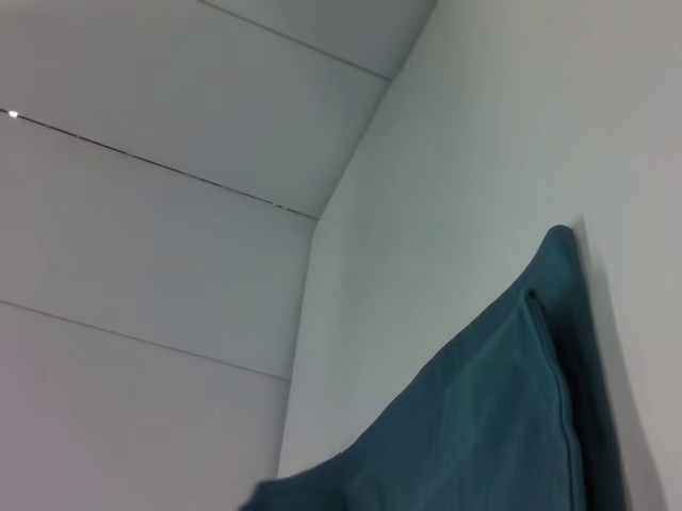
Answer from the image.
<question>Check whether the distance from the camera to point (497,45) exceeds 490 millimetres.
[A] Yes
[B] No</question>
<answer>A</answer>
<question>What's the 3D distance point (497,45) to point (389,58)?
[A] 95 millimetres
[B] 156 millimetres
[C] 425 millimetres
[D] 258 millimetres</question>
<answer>C</answer>
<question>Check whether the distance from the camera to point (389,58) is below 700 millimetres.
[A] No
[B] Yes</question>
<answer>A</answer>
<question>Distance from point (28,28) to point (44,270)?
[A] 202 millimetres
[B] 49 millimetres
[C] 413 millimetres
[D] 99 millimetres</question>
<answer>C</answer>
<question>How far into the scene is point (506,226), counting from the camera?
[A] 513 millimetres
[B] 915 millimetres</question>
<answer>A</answer>
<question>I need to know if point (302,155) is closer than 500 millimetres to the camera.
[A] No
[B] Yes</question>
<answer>A</answer>
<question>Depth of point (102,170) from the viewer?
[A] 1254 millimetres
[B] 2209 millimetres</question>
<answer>A</answer>
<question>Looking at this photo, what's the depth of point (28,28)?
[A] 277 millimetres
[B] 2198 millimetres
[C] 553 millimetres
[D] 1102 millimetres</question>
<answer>D</answer>
